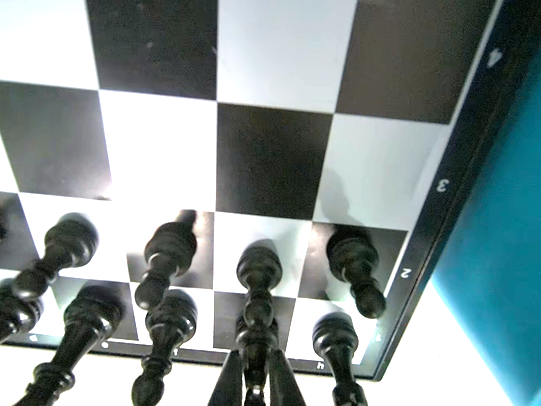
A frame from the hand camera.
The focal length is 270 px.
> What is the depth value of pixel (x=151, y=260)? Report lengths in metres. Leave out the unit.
0.083
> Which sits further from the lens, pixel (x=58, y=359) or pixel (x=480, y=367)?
pixel (x=480, y=367)
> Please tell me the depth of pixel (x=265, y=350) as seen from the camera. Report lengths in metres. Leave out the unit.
0.093
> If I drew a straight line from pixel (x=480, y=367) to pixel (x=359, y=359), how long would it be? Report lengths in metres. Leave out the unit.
0.079
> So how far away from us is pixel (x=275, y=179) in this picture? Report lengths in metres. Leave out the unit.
0.083
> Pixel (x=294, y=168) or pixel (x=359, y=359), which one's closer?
pixel (x=294, y=168)
